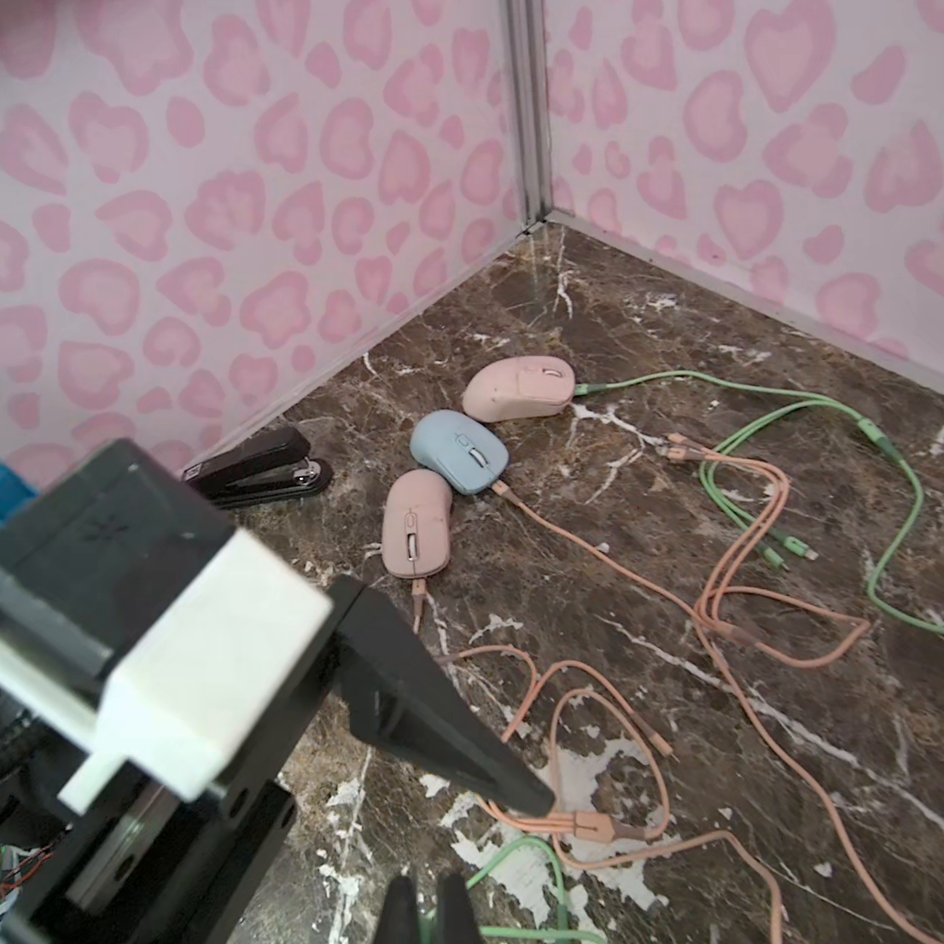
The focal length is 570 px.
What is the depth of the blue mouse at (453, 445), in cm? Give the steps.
True size ≈ 9.4 cm
Edges: (419, 421), (498, 478)
Size in the image = √((498 - 419)² + (478 - 421)²) = 97 px
Depth = focal length · true size / size in the image = 570 · 9.4 / 97 = 55.2 cm
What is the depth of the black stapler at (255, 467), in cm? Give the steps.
True size ≈ 6.8 cm
Edges: (248, 439), (264, 502)
Size in the image = √((264 - 248)² + (502 - 439)²) = 65 px
Depth = focal length · true size / size in the image = 570 · 6.8 / 65 = 59.6 cm
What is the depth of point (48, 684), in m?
0.091
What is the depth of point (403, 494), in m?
0.508
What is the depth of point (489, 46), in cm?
64.6
